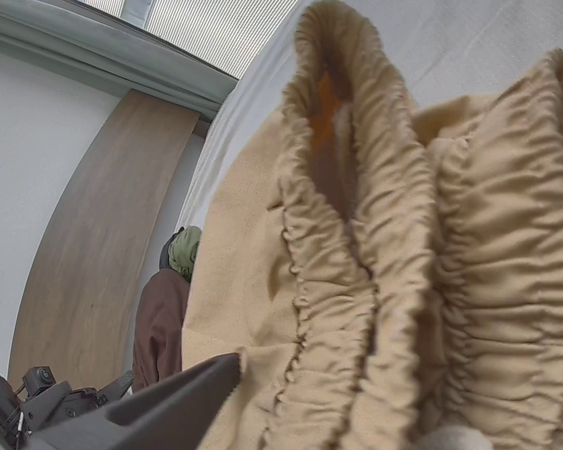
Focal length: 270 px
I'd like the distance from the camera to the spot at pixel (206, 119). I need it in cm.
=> Maybe 137.6 centimetres.
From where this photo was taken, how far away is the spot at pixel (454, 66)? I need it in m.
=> 0.097 metres, roughly.
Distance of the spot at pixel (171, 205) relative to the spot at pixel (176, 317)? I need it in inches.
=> Close to 30.5 inches.
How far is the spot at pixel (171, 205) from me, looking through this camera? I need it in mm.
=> About 1140 millimetres from the camera.
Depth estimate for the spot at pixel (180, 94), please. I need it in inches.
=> I'd estimate 48.9 inches.
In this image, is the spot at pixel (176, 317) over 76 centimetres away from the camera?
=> Nope
